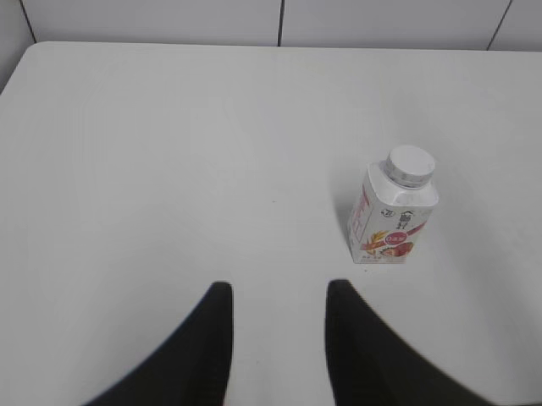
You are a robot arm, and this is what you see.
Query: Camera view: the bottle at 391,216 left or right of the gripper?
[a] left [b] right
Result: b
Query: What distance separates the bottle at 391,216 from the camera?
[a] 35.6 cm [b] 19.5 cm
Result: a
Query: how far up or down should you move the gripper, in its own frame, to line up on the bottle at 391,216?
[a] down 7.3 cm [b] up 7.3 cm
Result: a
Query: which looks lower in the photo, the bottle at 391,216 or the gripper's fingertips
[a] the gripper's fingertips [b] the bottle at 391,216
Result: a
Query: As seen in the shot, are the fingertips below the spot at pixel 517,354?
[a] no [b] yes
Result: a
